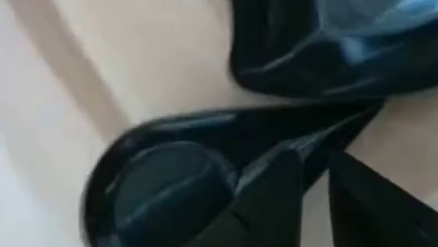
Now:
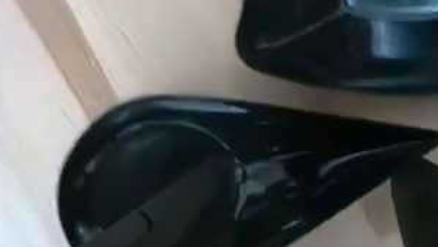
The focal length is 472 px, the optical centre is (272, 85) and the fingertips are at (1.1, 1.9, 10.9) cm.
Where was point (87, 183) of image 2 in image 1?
[109, 204]
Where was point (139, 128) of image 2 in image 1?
[145, 154]
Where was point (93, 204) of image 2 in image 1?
[115, 220]
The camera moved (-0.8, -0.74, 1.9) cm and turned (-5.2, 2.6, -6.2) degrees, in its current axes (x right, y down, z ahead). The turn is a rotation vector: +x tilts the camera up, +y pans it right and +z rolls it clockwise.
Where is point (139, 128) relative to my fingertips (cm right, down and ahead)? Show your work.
Match in image 1: (145, 154)
Lens distortion: small
Without the rotation = (145, 154) rotated by (5.2, -2.6, 6.2) degrees = (118, 96)
Disparity in y = 96 - 128 = -32 px
Pixels from centre = 96 - 85 = 11 px
Depth = (focal length * move down - pixels from centre * move ahead) / disparity = (472 * (-0.74) - 11 * 1.9) / (-32) = (-349.28 - 20.9) / (-32) = -370.18 / (-32) = 11.6 cm
Right of the camera = (x - centre x) * depth / focal length = (139 - 272) * 11.6 / 472 = -3.3 cm
Down from the camera = (y - centre y) * depth / focal length = (128 - 85) * 11.6 / 472 = 1.1 cm
From the fingertips = (right, down, depth) - fingertips = (-3.3, 1.1, 11.6) - (1.1, 1.9, 10.9) = (-4.4, -0.8, 0.7) cm
Would the fingertips close on that exact spot? maybe
